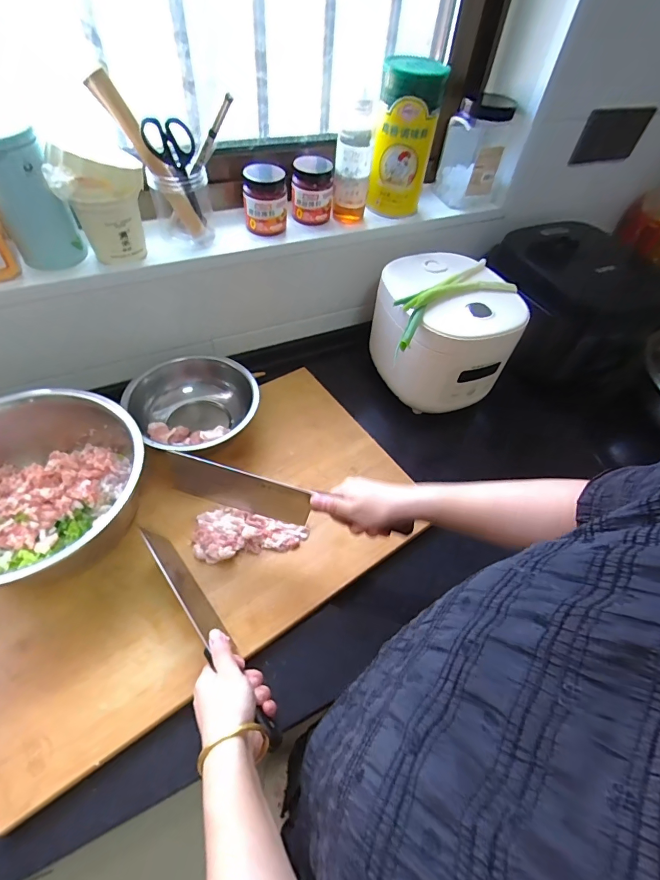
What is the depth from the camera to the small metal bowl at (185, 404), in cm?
66.3
